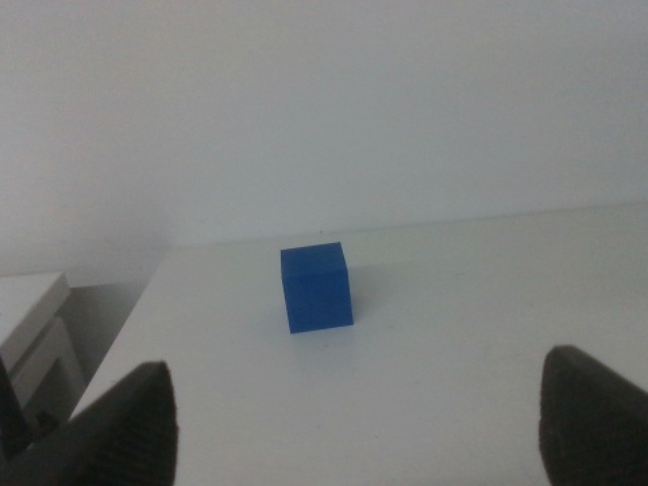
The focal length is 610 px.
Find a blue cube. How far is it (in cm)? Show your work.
Position in the image: (316, 284)
Edge pixels: (310, 246), (322, 328)
Apparent span = sqrt((322 - 310)^2 + (328 - 246)^2) = 83 px
True span ≈ 7.0 cm
Distance from the camera = focal length * true span / apparent span = 610 * 7.0 / 83 = 51.4 cm
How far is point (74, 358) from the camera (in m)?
0.671
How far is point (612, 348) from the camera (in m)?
0.427
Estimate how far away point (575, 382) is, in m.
0.102
